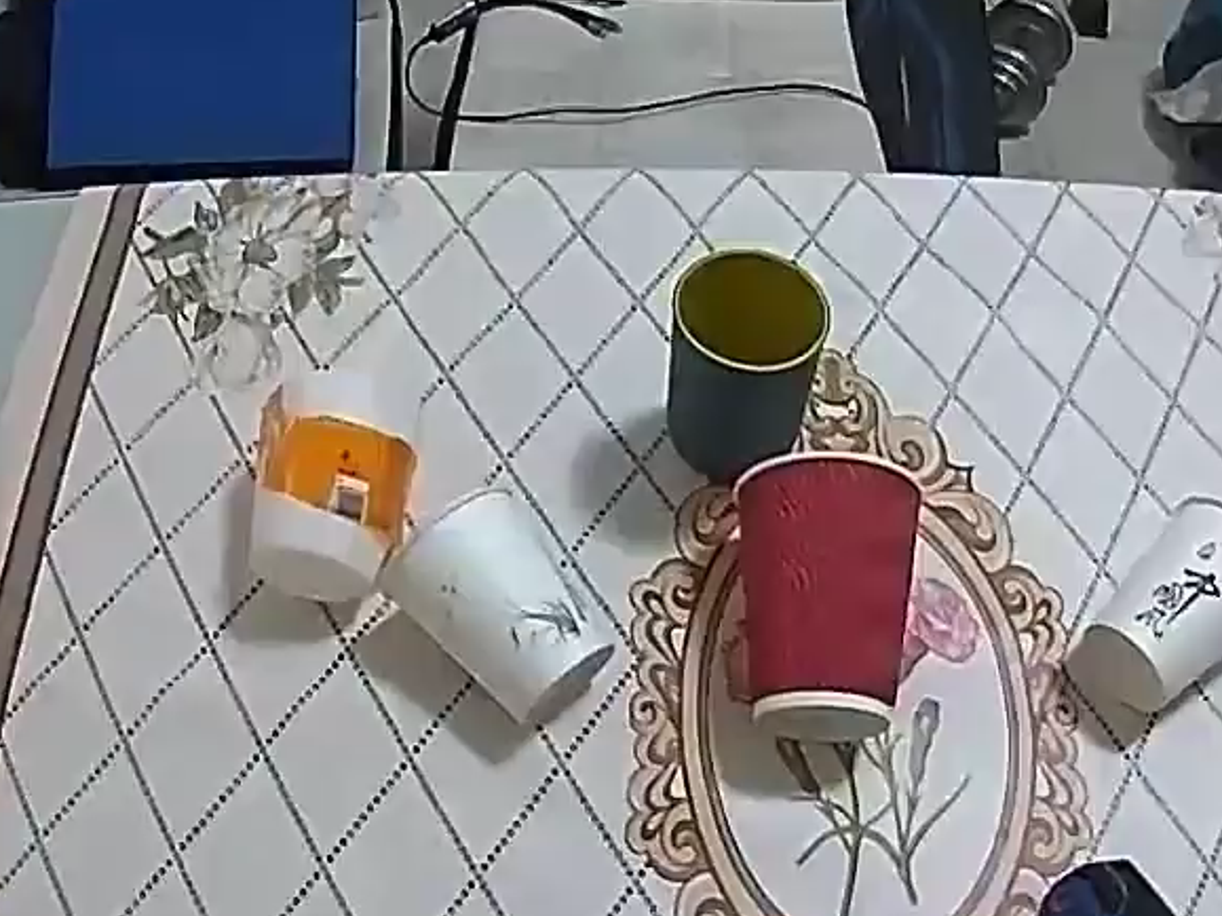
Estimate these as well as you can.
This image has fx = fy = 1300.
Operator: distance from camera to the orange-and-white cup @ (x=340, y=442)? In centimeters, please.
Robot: 60.0 centimeters from the camera.
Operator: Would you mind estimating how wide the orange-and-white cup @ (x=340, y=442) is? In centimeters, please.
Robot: Something like 7.3 centimeters.
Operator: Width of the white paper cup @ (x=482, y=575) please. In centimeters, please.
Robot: I'd estimate 6.8 centimeters.
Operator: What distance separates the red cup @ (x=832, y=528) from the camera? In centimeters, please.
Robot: It's 55.7 centimeters away.
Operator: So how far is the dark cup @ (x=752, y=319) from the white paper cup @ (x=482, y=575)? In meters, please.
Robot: 0.179 meters
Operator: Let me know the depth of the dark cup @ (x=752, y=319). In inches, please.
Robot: It's about 23.9 inches away.
